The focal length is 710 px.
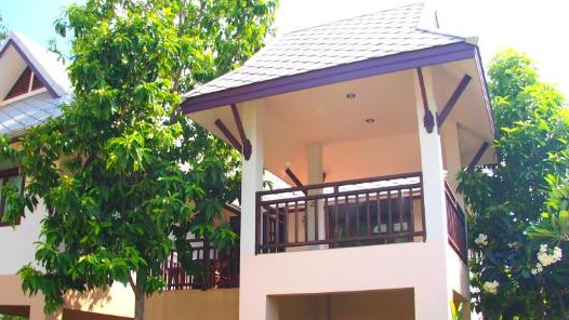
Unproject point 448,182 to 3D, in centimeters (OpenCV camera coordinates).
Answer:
(245, 34, 1096)

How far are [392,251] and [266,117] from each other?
302 centimetres

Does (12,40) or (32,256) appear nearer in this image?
(32,256)

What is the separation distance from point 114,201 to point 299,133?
10.6 ft

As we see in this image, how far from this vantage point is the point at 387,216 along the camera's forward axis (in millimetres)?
9023

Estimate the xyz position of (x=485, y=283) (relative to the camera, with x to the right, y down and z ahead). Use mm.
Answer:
(2683, 1669, 9717)

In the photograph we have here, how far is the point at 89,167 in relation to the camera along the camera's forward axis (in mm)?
9946

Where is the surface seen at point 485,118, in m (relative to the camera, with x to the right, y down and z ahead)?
(2.83, -0.58, 10.44)

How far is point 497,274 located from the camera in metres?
9.73

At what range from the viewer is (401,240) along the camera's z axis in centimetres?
1086

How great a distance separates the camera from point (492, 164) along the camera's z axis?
38.1 feet

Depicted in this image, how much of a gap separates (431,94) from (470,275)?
314 cm

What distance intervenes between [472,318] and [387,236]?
3774 millimetres

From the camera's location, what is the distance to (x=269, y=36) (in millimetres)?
15172

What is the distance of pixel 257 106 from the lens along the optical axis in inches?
390

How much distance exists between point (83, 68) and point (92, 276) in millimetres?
2879

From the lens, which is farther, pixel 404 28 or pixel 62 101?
pixel 62 101

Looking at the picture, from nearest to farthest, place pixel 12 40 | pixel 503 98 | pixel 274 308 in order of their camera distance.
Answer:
pixel 274 308 → pixel 503 98 → pixel 12 40

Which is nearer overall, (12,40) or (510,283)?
(510,283)

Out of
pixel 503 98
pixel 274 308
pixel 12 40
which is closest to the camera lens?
pixel 274 308

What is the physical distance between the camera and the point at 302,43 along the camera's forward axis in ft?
35.4

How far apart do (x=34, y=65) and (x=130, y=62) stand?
17.9 ft

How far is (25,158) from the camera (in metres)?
10.1
